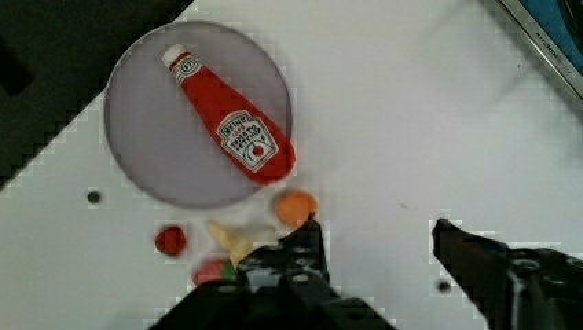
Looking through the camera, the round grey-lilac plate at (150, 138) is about 54.3 centimetres away.
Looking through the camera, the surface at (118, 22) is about 129.4 centimetres away.
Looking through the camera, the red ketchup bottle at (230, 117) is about 49.9 centimetres away.
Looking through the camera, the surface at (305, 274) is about 11.1 centimetres away.
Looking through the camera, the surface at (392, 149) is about 56.8 centimetres away.
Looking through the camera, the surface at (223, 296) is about 9.9 centimetres away.
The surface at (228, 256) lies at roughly 55.9 centimetres from the camera.
